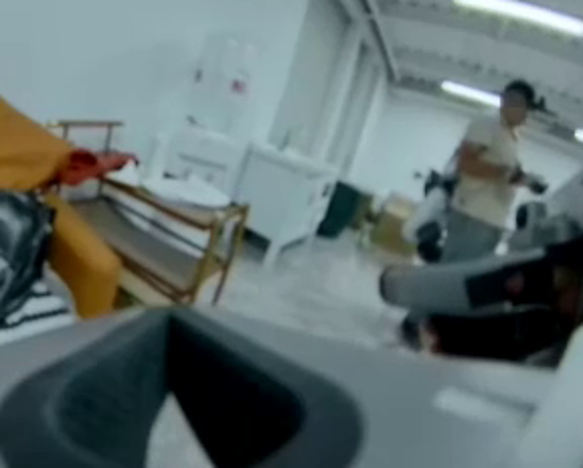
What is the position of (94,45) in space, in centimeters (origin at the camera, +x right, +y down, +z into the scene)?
(-71.9, -72.2, 84.7)

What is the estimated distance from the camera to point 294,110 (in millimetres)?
2994

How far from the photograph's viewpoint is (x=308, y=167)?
2.218 metres

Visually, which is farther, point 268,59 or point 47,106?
point 268,59

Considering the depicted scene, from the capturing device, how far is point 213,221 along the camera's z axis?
30.68 inches

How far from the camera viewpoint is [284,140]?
2.784 m

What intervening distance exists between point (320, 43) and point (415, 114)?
3.361 meters

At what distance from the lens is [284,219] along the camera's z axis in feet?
7.584

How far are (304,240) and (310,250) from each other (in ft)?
0.776

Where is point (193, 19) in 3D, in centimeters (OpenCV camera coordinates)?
(-41.7, -106.3, 122.4)

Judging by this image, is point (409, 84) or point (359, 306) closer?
point (359, 306)

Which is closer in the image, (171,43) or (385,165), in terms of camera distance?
(171,43)

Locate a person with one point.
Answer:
(492, 171)

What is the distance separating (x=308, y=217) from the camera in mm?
2757

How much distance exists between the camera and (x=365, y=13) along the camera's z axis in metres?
3.412

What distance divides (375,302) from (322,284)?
0.463 meters

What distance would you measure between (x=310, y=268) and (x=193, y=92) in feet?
6.154

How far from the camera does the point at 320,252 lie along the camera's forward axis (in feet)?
10.727
